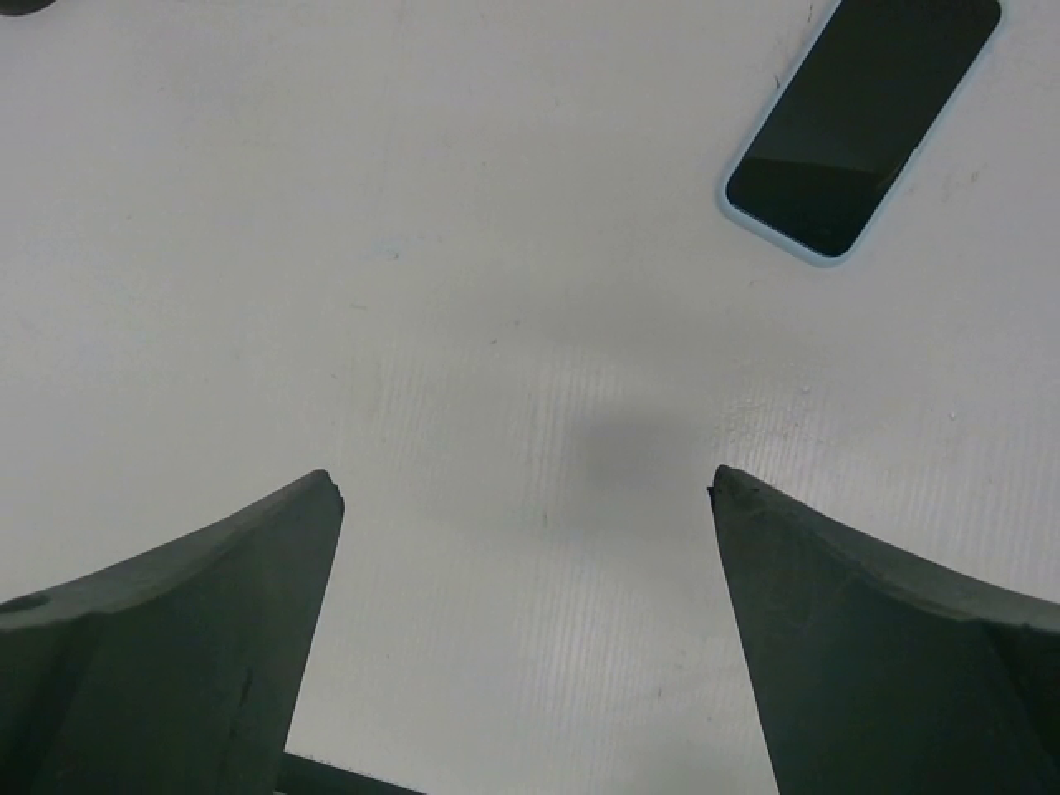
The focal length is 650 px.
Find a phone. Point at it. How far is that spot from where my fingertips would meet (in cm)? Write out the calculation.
Where the fingertips would meet: at (525, 482), depth: about 14.9 cm
Phone: at (845, 128), depth: about 31.5 cm
Forward = object depth - fingertip depth = 31.5 - 14.9 = 16.6 cm
Right of the fingertips: about 15.6 cm
Down from the fingertips: about -15.4 cm
Distance = sqrt(forward^2 + right^2 + down^2) = sqrt(16.6^2 + 15.6^2 + (-15.4)^2) = 27.5 cm
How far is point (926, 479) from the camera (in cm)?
31.2
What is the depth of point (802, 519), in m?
0.11
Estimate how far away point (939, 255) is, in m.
0.31
